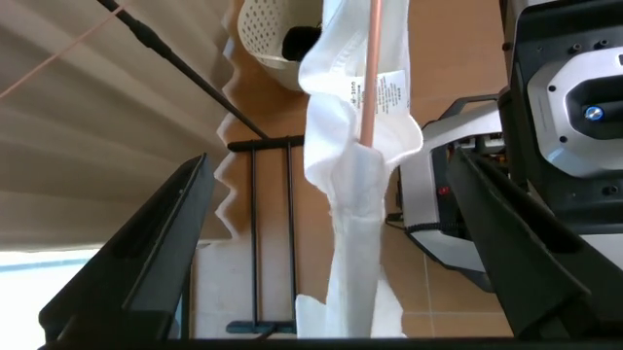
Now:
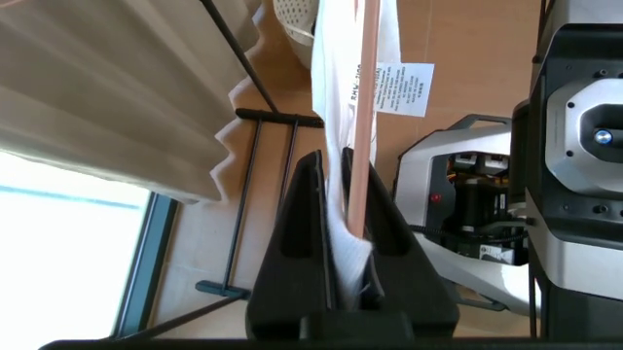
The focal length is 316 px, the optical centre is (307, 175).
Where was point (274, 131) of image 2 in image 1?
[270, 157]
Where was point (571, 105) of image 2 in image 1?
[553, 88]
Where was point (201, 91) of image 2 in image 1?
[188, 138]
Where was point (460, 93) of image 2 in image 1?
[444, 78]
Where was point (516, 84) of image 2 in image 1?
[497, 56]
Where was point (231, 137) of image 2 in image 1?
[228, 173]
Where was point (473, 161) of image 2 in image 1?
[473, 144]
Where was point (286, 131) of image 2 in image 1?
[281, 154]
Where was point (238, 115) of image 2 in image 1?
[230, 149]
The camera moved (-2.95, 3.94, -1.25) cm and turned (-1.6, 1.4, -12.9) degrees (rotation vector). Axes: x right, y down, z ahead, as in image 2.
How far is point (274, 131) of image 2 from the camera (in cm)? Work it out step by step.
In image 1: (270, 157)
Lens distortion: small
Without the rotation = (270, 157) rotated by (1.6, -1.4, 12.9) degrees = (268, 139)
Parallax in y = 139 - 131 = 8 px, too small to triangulate
Estimated depth: about 136.1 cm
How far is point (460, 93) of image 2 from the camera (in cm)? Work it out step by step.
In image 1: (444, 78)
Lens distortion: small
Without the rotation = (444, 78) rotated by (1.6, -1.4, 12.9) degrees = (455, 102)
Parallax in y = 102 - 93 = 9 px, too small to triangulate
Estimated depth: about 128.4 cm
